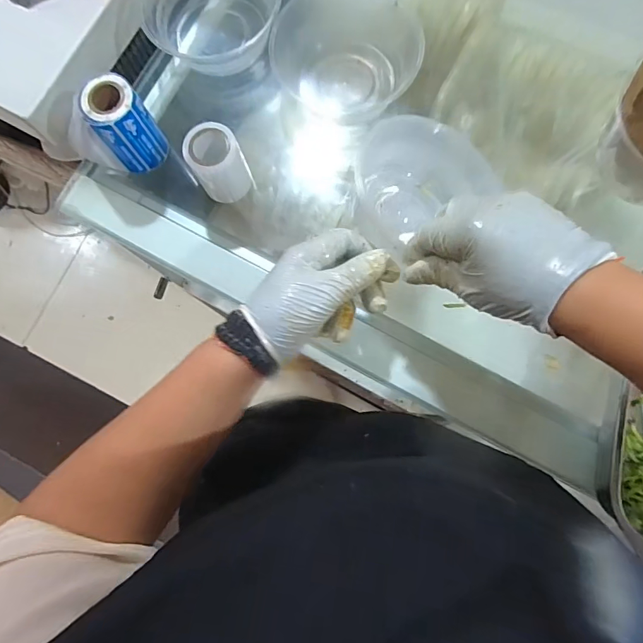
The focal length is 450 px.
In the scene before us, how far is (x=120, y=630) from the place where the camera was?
182mm

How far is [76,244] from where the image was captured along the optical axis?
59.00 inches

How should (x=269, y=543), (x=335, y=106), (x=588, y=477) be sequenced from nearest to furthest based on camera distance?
(x=269, y=543), (x=588, y=477), (x=335, y=106)

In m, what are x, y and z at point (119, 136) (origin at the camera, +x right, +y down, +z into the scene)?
(-0.180, -0.164, 0.403)

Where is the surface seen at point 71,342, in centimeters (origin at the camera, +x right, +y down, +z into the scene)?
(-84.8, 7.2, 152.6)

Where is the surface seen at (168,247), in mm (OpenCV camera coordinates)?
(-152, -73, 449)

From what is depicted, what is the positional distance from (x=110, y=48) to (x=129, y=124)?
16.2 centimetres

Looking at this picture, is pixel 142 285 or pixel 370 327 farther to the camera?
pixel 142 285

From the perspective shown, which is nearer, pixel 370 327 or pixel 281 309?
pixel 281 309

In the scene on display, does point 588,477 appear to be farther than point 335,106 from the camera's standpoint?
No

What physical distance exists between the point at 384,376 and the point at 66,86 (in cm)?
43.1

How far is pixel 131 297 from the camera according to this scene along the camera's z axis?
1488mm

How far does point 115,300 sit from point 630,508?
147.4 cm

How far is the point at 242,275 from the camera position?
45.0 centimetres

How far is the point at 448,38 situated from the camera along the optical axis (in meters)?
0.599

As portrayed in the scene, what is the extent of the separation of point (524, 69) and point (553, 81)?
0.041m

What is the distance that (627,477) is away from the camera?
0.386 m

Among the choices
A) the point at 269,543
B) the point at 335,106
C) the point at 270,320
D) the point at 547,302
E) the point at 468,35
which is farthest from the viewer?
the point at 468,35

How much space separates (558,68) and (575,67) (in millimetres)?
21

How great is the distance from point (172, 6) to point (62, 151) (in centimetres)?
19.6

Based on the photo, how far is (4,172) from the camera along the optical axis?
158.6 centimetres

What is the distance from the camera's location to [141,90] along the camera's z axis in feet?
1.583

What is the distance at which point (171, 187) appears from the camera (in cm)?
46.8
